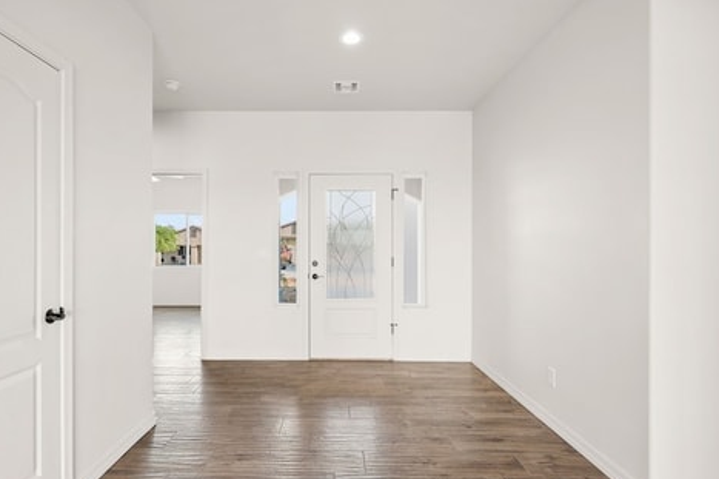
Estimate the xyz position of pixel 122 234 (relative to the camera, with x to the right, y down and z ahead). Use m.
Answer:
(-1.38, -0.03, 2.77)

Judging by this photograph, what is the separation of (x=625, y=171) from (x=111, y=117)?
8.97 feet

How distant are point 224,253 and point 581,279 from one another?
3.63 meters

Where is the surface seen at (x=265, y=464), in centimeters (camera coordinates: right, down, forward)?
(-53, 126, 265)

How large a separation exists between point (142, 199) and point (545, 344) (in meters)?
2.90

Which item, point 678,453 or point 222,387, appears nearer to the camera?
point 678,453

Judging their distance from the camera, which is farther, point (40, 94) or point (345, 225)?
point (345, 225)

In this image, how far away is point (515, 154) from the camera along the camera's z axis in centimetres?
419

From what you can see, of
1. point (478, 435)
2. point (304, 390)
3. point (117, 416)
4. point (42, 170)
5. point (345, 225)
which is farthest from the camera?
point (345, 225)

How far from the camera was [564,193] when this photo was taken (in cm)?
328

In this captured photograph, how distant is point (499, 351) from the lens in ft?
14.7

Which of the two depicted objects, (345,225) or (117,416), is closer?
(117,416)

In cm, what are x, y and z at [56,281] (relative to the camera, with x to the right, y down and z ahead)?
(-137, 19, 211)

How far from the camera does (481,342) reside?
5050 mm

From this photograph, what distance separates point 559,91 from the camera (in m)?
3.39

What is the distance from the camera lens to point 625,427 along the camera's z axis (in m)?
2.52

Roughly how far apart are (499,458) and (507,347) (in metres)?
1.55

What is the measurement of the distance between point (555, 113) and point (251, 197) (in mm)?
3175

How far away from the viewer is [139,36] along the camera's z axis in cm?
310

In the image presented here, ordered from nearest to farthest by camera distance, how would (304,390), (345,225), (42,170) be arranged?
(42,170) < (304,390) < (345,225)

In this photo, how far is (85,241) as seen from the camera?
7.78 feet

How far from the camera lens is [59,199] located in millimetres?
2150

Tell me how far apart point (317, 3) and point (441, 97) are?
2198 mm
